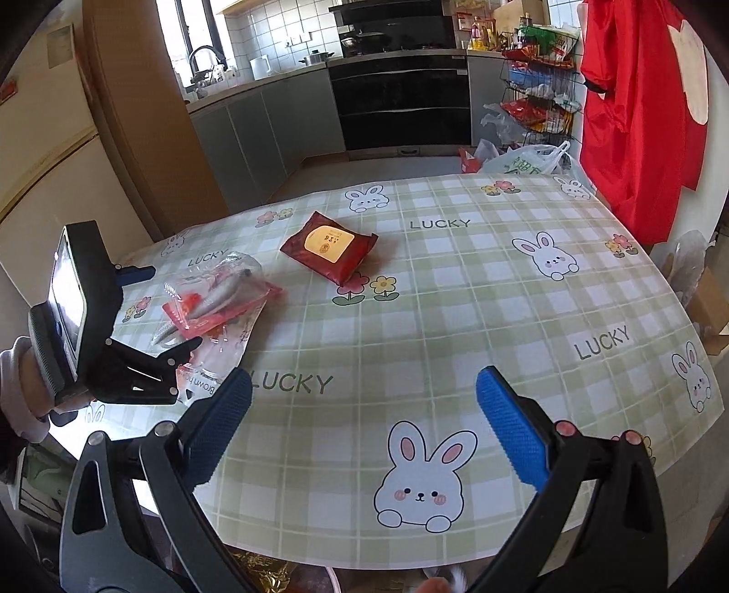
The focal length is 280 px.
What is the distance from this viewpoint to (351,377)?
26.0 cm

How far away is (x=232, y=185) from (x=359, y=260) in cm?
117.1

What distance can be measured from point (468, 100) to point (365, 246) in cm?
175.4

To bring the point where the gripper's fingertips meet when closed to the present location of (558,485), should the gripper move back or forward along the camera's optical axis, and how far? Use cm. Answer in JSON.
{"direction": "back", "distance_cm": 8.6}

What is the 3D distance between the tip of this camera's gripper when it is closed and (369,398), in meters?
0.128

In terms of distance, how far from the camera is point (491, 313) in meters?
0.281

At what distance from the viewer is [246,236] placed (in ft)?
1.586

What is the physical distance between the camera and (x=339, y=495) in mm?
183

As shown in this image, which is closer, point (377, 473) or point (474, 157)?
point (377, 473)

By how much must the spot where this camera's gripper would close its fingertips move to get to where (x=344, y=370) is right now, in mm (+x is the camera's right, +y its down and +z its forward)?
(-22, 40, 138)

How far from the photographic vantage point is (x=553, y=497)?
40 millimetres

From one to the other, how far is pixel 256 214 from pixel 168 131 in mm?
613

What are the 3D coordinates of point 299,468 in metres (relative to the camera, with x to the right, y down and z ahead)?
(-0.057, 0.152, 0.203)

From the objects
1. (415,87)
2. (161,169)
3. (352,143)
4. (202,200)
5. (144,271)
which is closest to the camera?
(144,271)

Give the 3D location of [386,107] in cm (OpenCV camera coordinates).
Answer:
(14.1, -124.9, 160.6)

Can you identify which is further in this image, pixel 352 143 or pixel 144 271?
pixel 352 143

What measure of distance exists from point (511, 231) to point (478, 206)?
83 millimetres

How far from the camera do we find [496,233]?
370 mm

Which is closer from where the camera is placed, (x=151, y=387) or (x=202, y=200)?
(x=151, y=387)

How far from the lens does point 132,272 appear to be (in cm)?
22.6

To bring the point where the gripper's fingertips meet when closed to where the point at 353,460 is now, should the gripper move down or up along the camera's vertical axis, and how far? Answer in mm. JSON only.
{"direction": "down", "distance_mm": 104}

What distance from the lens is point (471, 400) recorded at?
0.222m

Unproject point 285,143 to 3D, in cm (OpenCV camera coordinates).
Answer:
(-53.6, -99.4, 164.3)

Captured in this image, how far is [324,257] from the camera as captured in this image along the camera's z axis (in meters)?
0.367

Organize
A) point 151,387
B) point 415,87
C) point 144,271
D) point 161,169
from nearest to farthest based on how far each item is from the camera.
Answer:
point 151,387, point 144,271, point 161,169, point 415,87

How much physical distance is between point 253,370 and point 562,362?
32.5 cm

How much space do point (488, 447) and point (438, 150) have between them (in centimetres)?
199.6
